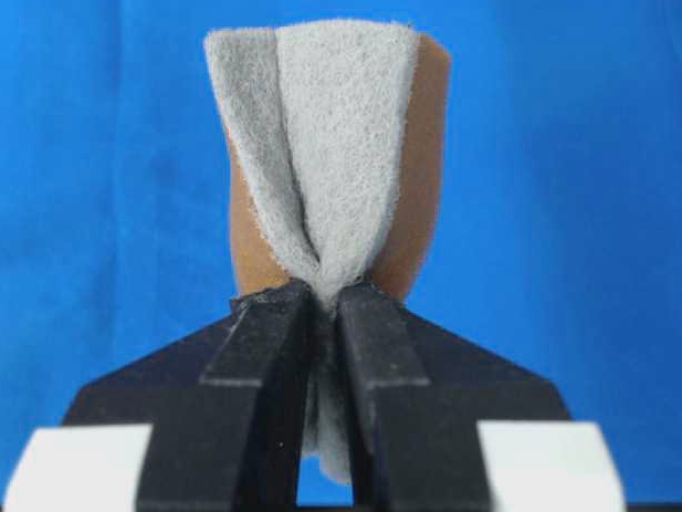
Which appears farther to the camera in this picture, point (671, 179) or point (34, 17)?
point (34, 17)

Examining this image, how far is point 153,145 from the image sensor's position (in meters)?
0.362

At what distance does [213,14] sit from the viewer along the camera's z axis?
15.64 inches

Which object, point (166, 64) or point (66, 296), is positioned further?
point (166, 64)

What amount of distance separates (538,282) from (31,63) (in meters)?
0.289

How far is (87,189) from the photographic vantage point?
353 mm

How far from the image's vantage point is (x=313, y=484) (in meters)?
0.287

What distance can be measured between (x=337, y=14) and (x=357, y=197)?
0.884 ft

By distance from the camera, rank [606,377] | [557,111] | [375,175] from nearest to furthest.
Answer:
[375,175], [606,377], [557,111]

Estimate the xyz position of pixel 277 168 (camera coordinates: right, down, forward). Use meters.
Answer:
(-0.014, -0.019, 0.158)

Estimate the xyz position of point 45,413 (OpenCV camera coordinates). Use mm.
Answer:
(-127, 67, 305)

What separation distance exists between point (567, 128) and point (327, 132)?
0.234 meters

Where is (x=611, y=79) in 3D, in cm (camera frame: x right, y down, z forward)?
(13.7, -9.0, 36.7)

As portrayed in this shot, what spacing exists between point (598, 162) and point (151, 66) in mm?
234

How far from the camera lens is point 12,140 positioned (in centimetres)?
36.7

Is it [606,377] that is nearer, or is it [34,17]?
[606,377]

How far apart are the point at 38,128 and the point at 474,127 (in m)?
0.223

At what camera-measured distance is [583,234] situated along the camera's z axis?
33.1 centimetres

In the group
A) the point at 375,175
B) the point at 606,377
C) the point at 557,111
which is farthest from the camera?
the point at 557,111

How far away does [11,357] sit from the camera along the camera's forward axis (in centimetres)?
31.7

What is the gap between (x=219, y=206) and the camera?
346 mm

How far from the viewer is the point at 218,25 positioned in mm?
394
